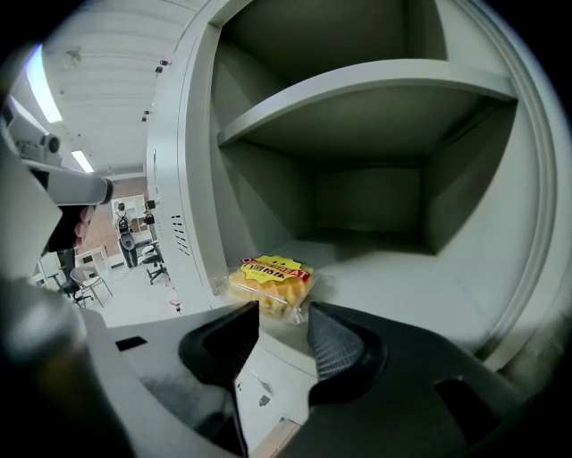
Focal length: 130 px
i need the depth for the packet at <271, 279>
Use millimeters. Roughly 130 millimeters from the viewpoint.
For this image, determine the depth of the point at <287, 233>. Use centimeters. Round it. 32 centimeters.
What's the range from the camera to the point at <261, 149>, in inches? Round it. I'd say 9 inches.
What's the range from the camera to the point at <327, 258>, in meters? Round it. Its depth is about 0.24 meters.
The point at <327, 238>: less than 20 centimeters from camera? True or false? False.
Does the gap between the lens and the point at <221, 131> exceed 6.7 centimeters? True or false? True.
